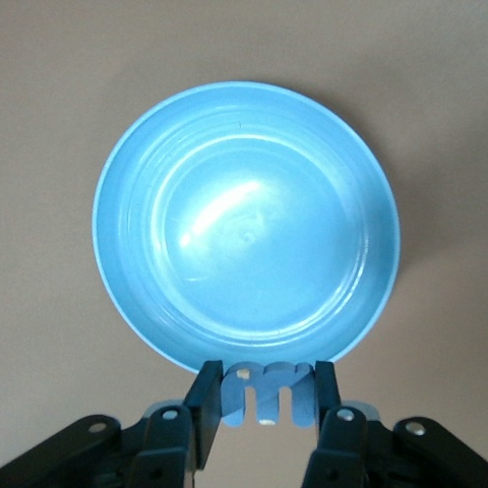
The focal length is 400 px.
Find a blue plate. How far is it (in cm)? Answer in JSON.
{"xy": [246, 229], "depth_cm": 27.3}
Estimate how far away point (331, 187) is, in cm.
26.0
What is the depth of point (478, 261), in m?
0.270
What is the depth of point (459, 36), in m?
0.236
